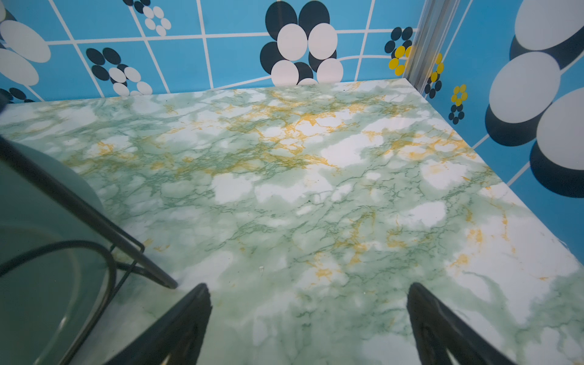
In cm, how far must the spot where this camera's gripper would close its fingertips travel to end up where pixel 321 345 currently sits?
7.3

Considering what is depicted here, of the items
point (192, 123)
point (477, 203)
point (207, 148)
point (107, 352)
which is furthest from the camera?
point (192, 123)

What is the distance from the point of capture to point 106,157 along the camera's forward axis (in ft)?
0.840

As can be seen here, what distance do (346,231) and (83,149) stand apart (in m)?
0.349

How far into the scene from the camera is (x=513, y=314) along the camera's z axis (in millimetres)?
150

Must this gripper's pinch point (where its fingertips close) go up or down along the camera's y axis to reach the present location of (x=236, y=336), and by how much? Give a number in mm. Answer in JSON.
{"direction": "down", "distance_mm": 54}

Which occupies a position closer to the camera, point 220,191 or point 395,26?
point 220,191

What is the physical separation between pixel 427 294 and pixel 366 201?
0.466 feet

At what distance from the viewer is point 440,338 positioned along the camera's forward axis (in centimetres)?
6.3

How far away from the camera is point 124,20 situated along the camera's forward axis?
0.323 m

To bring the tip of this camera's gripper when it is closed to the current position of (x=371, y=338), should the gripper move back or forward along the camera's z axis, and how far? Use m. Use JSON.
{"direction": "forward", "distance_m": 0.047}

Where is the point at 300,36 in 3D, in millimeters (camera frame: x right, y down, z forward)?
(-14, -239, 370)

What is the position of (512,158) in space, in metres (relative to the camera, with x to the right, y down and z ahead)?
(0.271, -0.025, 0.272)

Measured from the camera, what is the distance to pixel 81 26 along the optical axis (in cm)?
32.1

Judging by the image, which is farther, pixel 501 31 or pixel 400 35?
pixel 400 35

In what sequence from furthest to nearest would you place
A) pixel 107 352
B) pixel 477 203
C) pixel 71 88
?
pixel 71 88, pixel 477 203, pixel 107 352

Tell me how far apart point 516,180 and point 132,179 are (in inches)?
18.76

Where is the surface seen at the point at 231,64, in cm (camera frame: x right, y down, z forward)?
(-14.6, -20.0, 38.4)

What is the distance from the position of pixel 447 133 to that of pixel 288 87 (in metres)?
0.265

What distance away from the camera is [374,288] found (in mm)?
161

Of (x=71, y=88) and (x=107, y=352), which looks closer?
(x=107, y=352)

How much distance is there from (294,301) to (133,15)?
453 mm

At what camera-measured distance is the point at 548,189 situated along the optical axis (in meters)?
0.235

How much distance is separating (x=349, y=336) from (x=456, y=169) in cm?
21.1

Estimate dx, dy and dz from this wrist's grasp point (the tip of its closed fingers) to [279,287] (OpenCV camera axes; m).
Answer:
(-0.022, 0.032, 0.067)

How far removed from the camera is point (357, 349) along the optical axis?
0.137 m

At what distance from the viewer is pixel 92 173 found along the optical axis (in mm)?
239
